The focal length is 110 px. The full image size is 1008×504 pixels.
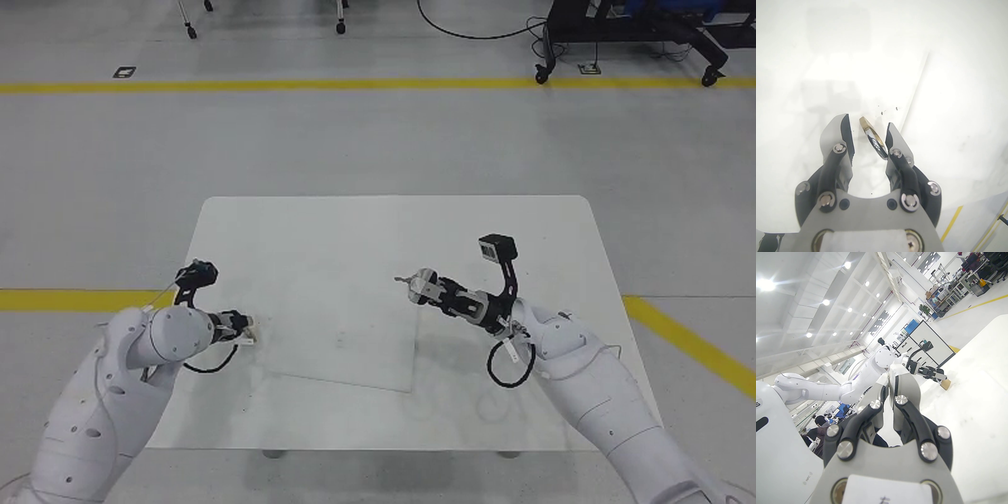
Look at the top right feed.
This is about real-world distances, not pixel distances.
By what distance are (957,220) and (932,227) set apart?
2.395m

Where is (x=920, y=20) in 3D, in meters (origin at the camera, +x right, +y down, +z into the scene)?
(0.049, -0.131, 0.139)

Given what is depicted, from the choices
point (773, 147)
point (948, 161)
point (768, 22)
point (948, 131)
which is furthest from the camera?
point (948, 161)

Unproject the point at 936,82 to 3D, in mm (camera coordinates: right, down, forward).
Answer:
(80, -64, 173)

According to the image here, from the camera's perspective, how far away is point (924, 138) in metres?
0.198

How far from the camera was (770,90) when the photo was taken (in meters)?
0.109

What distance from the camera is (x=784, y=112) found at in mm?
121

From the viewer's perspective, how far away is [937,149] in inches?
8.56

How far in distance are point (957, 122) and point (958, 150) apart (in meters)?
0.065

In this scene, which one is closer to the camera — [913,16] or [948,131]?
[913,16]

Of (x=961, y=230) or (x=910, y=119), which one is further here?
(x=961, y=230)

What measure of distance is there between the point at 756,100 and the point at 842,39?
117mm

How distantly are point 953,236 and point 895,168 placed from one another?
275.6 centimetres

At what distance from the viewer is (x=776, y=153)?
13.1 centimetres

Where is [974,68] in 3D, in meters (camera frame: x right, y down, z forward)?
(0.151, -0.093, 0.189)

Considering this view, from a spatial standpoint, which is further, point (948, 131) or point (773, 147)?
point (948, 131)

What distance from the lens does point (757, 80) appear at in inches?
4.03

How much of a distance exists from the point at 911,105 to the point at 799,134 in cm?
15.7

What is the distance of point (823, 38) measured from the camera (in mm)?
112

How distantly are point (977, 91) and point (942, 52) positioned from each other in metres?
0.102

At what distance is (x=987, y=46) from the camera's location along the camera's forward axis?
0.610ft

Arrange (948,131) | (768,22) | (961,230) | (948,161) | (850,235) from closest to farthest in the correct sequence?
(850,235) < (768,22) < (948,131) < (948,161) < (961,230)

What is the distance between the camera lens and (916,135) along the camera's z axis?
19.2 centimetres
